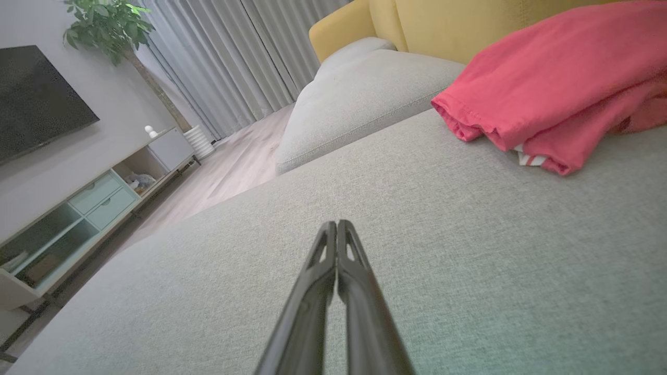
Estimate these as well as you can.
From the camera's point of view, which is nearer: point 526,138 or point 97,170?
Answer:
Point 526,138
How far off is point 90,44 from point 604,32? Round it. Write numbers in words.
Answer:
Three hundred seventy-four centimetres
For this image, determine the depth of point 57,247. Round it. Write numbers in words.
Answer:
One hundred sixty-two centimetres
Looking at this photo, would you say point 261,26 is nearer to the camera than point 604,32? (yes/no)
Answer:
No
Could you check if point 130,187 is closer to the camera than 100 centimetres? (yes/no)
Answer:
No
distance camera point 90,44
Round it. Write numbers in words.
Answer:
Two hundred thirty-nine centimetres
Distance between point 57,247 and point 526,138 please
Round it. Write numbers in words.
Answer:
Two hundred forty-seven centimetres
